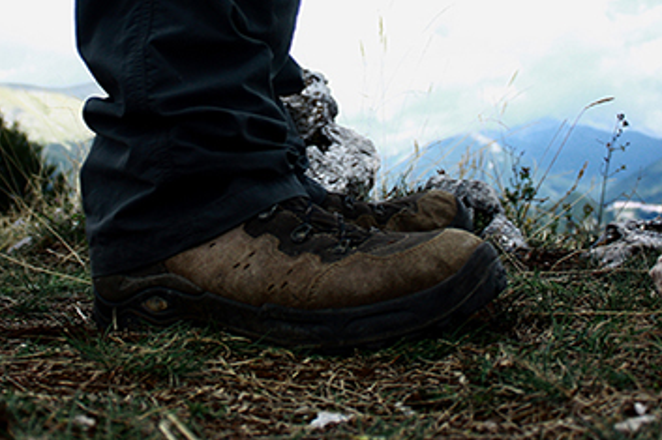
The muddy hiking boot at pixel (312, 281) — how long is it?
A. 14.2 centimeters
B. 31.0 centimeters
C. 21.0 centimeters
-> B
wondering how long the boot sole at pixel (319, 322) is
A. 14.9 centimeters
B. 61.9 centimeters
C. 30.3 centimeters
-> C
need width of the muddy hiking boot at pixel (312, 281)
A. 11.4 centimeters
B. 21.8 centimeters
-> A
